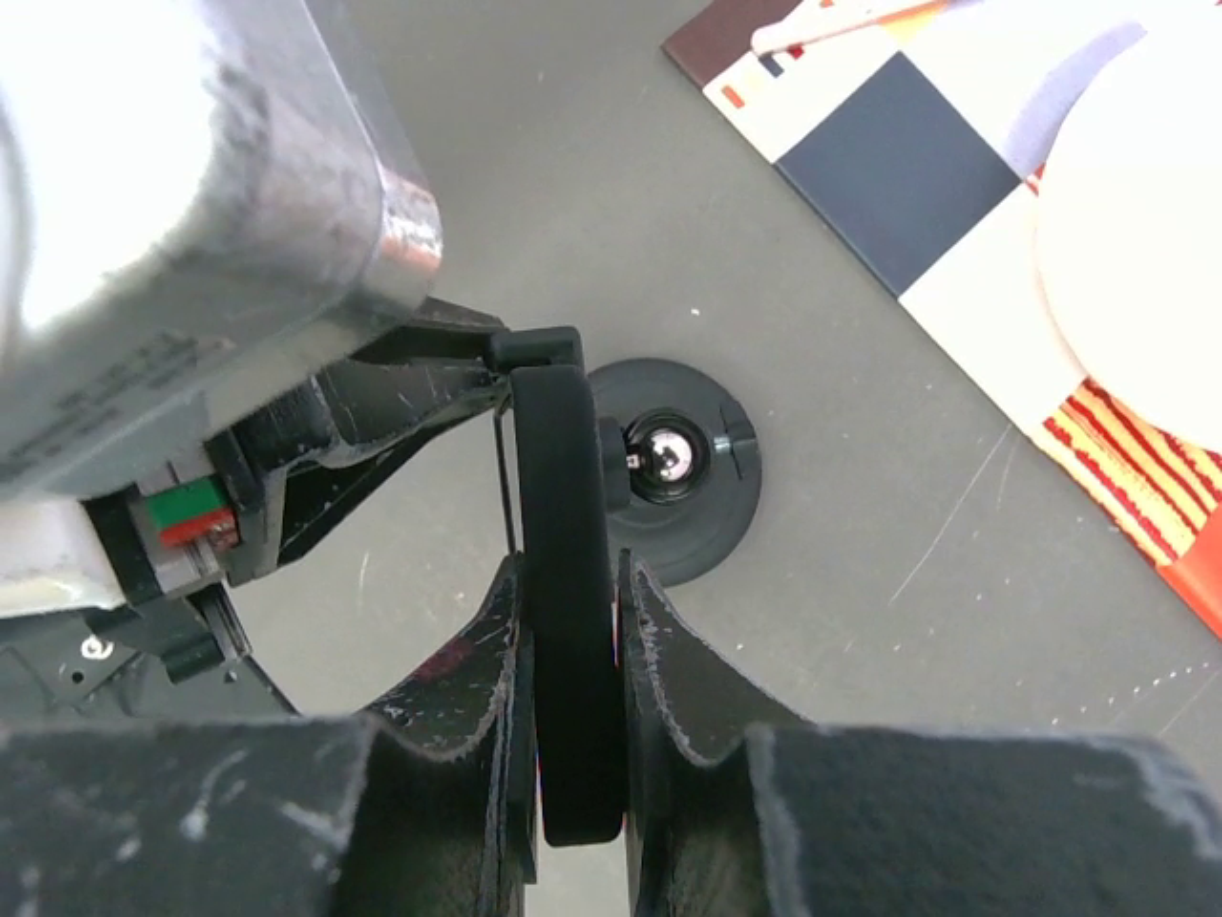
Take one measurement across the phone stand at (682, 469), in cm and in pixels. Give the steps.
Real size ≈ 10.7 cm
Edges: (668, 360), (696, 578)
Size in pixels = sqrt((696 - 668)^2 + (578 - 360)^2) = 220 px
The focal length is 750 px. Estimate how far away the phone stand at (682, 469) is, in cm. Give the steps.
Distance = focal length * real size / size in pixels = 750 * 10.7 / 220 = 36.5 cm
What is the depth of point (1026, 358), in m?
0.37
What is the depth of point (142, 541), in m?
0.08
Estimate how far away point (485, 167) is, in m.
0.38
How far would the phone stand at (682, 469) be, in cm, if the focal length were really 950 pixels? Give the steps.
Distance = focal length * real size / size in pixels = 950 * 10.7 / 220 = 46.2 cm
